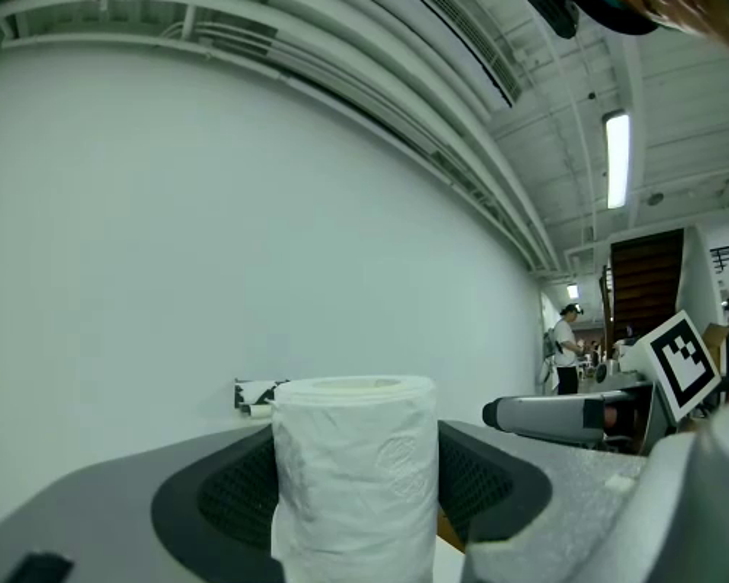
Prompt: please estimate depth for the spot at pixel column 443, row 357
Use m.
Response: 1.365 m

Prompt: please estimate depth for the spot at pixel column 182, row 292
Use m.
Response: 0.587 m

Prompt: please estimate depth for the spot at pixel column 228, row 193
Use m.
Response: 0.740 m

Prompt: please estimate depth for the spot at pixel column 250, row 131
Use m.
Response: 0.840 m

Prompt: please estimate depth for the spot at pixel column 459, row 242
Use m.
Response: 1.838 m

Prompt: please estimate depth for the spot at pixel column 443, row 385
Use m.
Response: 1.311 m

